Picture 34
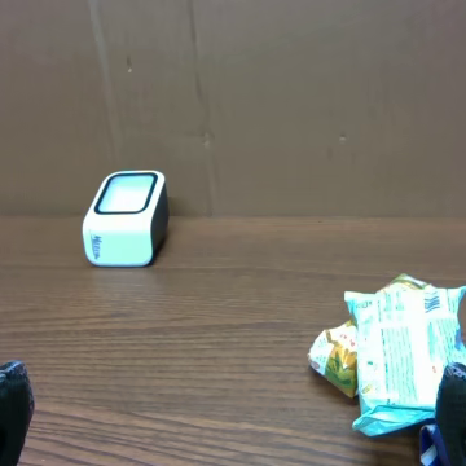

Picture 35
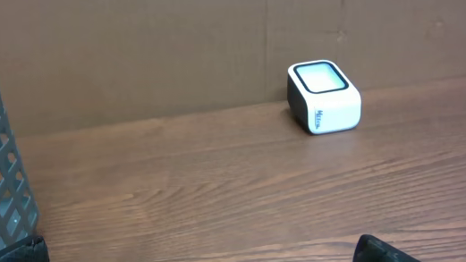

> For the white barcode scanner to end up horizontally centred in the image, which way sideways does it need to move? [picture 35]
Left.
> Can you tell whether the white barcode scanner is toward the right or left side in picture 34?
Left.
